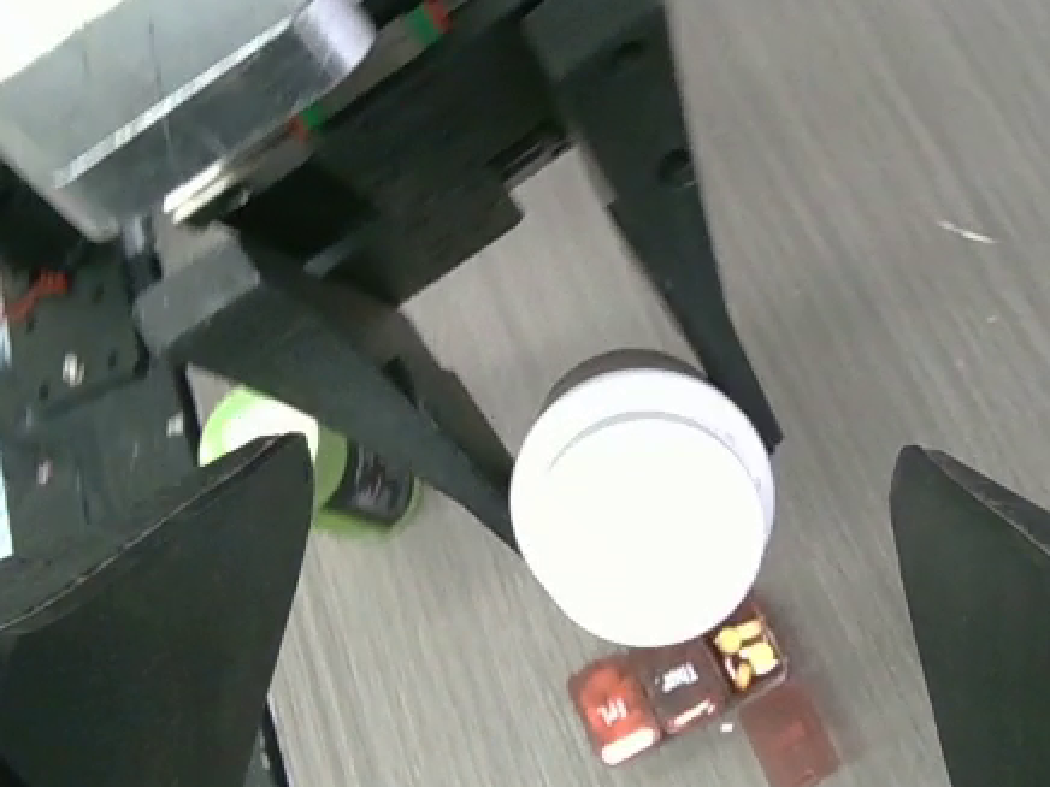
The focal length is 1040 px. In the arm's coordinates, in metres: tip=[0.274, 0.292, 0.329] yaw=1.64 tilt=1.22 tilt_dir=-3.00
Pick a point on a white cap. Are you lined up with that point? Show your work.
White cap: at (646, 492)
Spot straight below the gripper: (621, 496)
Error right in the picture ~ 0.004 m
Error up in the picture ~ 0.001 m
Picture right, in the arm's axes = (cos(yaw), sin(yaw)) = (cos(1.64), sin(1.64)) = (-0.069, 0.998)
Picture up, in the arm's axes = (-sin(yaw), cos(yaw)) = (-0.998, -0.069)
Move = error right * picture right + error up * picture up = 0.004 * (-0.069, 0.998) + 0.001 * (-0.998, -0.069) = (-0.001, 0.004) m
New position = tip + move = (0.274, 0.292) + (-0.001, 0.004) = (0.273, 0.296) m
Distance to move = sqrt((-0.001)**2 + 0.004**2) = 0.004 m
Lined up (within 0.02 m)? 0.004 < 0.02, so yes
